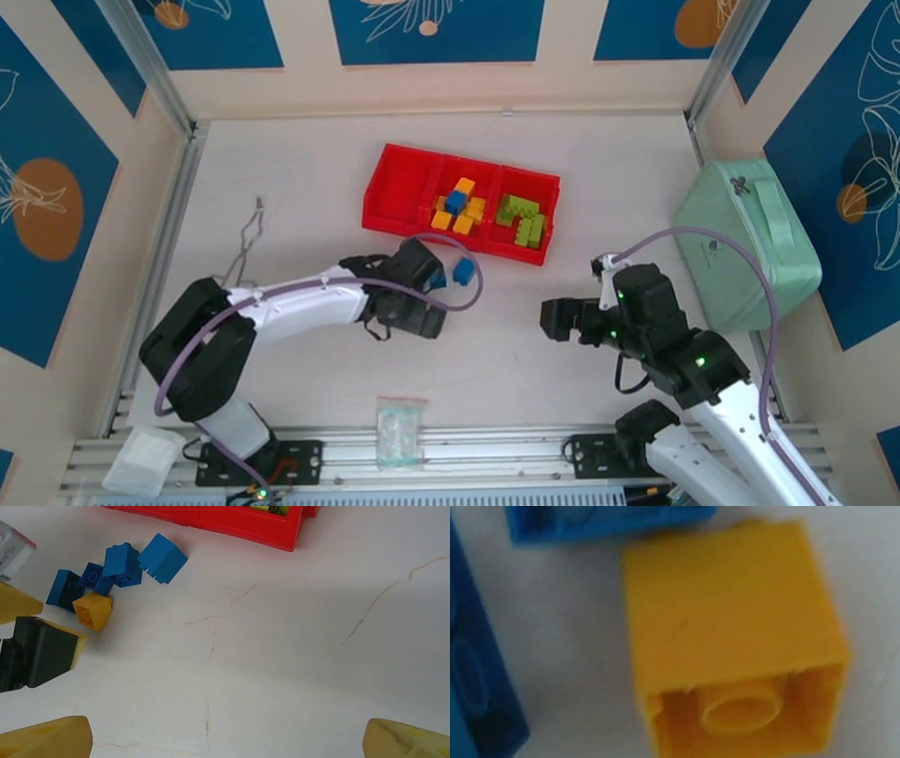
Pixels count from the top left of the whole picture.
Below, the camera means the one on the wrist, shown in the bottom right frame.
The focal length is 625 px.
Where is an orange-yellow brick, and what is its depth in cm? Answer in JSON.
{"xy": [736, 644], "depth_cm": 9.1}
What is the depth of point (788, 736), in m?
0.11
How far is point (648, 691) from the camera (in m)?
0.09
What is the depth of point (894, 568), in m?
0.12
